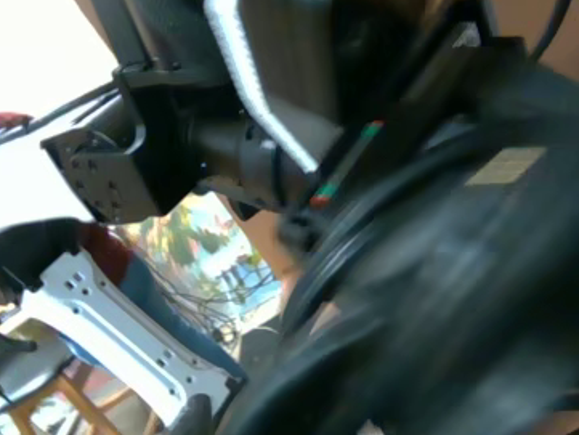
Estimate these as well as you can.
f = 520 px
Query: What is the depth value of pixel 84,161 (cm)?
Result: 24.6 cm
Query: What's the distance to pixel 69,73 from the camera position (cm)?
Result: 229.2 cm
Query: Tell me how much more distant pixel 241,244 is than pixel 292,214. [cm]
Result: 237.3 cm
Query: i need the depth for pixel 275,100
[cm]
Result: 12.9 cm
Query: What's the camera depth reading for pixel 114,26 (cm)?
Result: 21.0 cm
